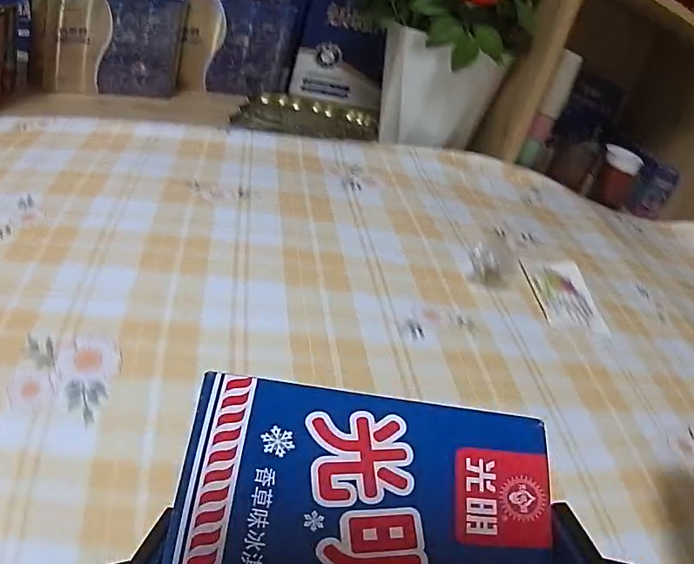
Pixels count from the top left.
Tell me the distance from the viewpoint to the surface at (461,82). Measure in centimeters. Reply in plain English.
The range from the camera to the surface at (461,82) is 66.2 centimeters.

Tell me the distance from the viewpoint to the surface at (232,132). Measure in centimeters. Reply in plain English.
The range from the camera to the surface at (232,132) is 60.1 centimeters.

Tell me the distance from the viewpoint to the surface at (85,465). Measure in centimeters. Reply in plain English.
The range from the camera to the surface at (85,465) is 22.2 centimeters.

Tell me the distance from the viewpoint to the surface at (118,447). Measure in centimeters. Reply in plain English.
The range from the camera to the surface at (118,447) is 23.6 centimeters.

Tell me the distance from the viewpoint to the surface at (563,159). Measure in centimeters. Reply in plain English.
The range from the camera to the surface at (563,159) is 81.5 centimeters.

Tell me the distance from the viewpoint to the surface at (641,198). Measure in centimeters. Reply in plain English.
The range from the camera to the surface at (641,198) is 88.8 centimeters.

